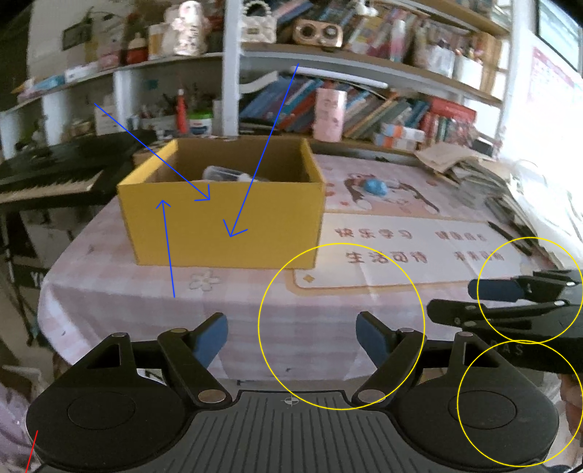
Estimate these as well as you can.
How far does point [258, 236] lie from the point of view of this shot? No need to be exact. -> About 306mm.
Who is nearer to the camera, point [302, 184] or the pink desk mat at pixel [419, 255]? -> Point [302, 184].
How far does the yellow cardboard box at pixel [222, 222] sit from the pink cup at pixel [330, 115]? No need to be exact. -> About 576mm.
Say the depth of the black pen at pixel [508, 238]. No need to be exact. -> About 466mm.
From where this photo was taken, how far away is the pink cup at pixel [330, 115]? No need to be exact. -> About 705mm.
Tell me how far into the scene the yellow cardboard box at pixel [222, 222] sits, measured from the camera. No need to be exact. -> About 291mm.
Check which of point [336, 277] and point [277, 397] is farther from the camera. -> Point [336, 277].
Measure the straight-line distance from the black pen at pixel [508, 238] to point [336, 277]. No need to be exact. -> About 449mm.
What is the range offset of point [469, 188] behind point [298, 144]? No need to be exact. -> About 144mm.
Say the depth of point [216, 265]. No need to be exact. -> About 328mm.
